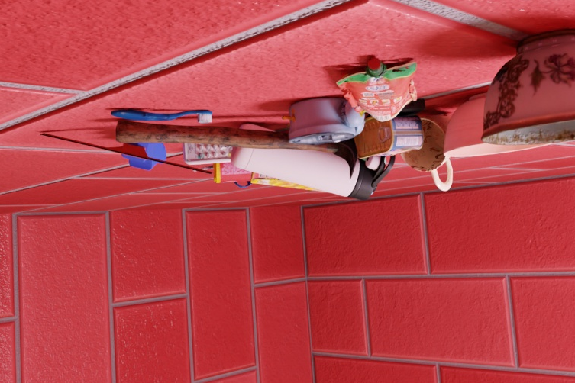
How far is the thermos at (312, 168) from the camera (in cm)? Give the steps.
Opposite edges: (233, 148), (381, 179)
Real span parallel to the image plane ≈ 22.7 cm
Span in the image = √((381 - 233)² + (179 - 148)²) = 151 px
Focal length ≈ 700 px
Distance from the camera = focal length × real span / span in the image = 700 × 22.7 / 151 = 105.2 cm
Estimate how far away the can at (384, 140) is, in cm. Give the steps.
Opposite edges: (353, 140), (423, 132)
Real span parallel to the image plane ≈ 9.9 cm
Span in the image = √((423 - 353)² + (140 - 132)²) = 70 px
Distance from the camera = focal length × real span / span in the image = 700 × 9.9 / 70 = 99.0 cm
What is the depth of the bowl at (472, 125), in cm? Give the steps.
Opposite edges: (446, 156), (541, 145)
Real span parallel to the image plane ≈ 13.2 cm
Span in the image = √((541 - 446)² + (156 - 145)²) = 96 px
Distance from the camera = focal length × real span / span in the image = 700 × 13.2 / 96 = 96.2 cm
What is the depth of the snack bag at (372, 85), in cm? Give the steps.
Opposite edges: (338, 86), (415, 86)
Real span parallel to the image plane ≈ 8.6 cm
Span in the image = 415 - 338 = 77 px
Distance from the camera = focal length × real span / span in the image = 700 × 8.6 / 77 = 78.2 cm
